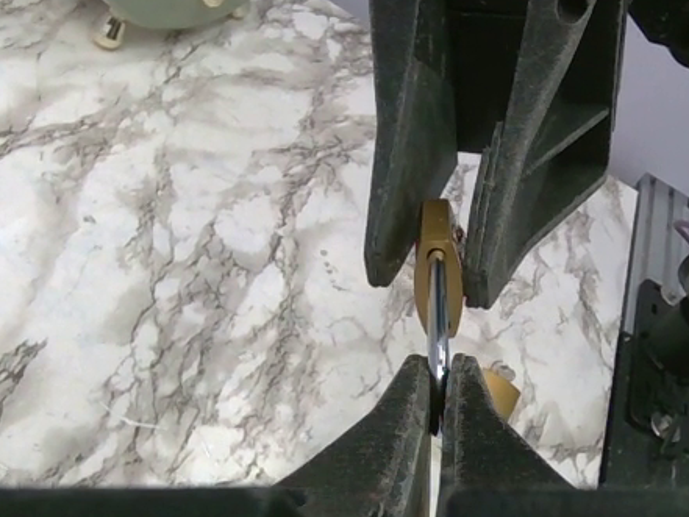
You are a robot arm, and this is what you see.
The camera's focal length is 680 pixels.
**Question:** Camera distance of pixel column 414, row 208? Tell me briefly.
**Answer:** It's roughly 7.6 in from the lens.

**Question:** Tell me the distance from the camera to pixel column 369, row 75. Tell me briefly.
**Answer:** 29.7 in from the camera.

**Question:** distance from camera to pixel column 555, row 330? Tell me briefly.
**Answer:** Approximately 23.2 in.

**Question:** Find the depth of pixel column 232, row 147. Tell me briefly.
**Answer:** Its depth is about 23.8 in.

**Question:** Looking at this photo, what's the depth of pixel column 492, row 208? Tell me briefly.
**Answer:** Pixel column 492, row 208 sits about 6.7 in away.

**Question:** Quick one: depth of pixel column 35, row 285? Tell me briefly.
**Answer:** Close to 18.1 in.

**Question:** Find the depth of pixel column 280, row 392. Tell me briefly.
**Answer:** Somewhere near 18.2 in.

